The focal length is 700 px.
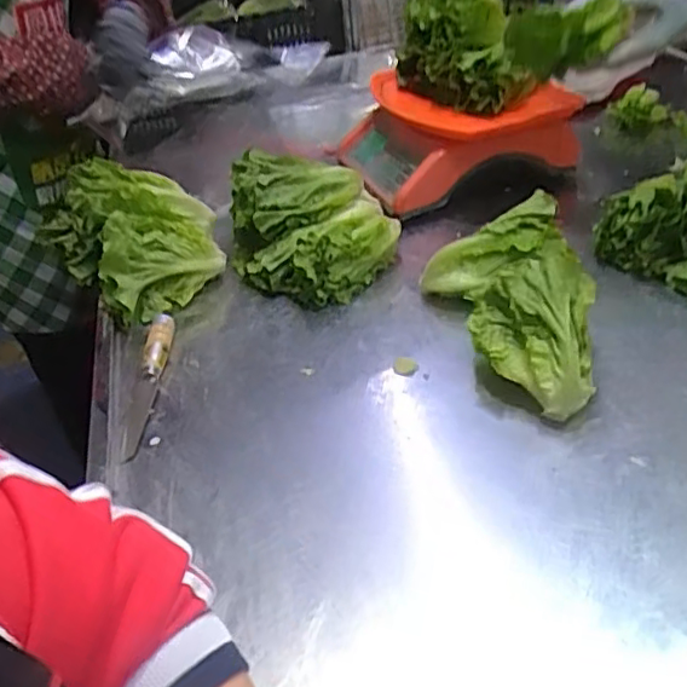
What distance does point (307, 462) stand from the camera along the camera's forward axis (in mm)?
645

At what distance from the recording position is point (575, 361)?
619mm

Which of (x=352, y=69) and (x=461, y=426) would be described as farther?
(x=352, y=69)

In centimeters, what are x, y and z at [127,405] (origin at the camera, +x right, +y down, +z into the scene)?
(-22.4, 6.5, 72.8)

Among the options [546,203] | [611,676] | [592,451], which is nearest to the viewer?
[611,676]

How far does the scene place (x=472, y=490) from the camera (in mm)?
599

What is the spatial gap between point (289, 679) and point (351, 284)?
47.3 cm

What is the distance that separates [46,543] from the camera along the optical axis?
0.968 feet

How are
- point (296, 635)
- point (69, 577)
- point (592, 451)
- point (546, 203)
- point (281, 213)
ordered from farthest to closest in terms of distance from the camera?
point (281, 213)
point (546, 203)
point (592, 451)
point (296, 635)
point (69, 577)

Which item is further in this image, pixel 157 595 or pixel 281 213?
pixel 281 213

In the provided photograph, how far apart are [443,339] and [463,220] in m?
0.263

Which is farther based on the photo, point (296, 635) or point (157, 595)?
point (296, 635)

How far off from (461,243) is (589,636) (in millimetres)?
448

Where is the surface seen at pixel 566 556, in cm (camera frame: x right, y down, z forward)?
(16.8, 16.1, 52.7)

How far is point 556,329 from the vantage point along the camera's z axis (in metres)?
0.628

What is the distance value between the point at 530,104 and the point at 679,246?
0.880 feet

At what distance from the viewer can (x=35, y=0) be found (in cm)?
113.9

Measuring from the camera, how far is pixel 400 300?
822 millimetres

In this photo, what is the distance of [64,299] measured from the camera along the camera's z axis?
1.377 m

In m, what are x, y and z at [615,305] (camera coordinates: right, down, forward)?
(0.311, -0.044, 0.803)

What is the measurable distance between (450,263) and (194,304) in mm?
320

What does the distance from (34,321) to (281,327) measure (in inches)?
30.38

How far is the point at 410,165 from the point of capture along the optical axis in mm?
962
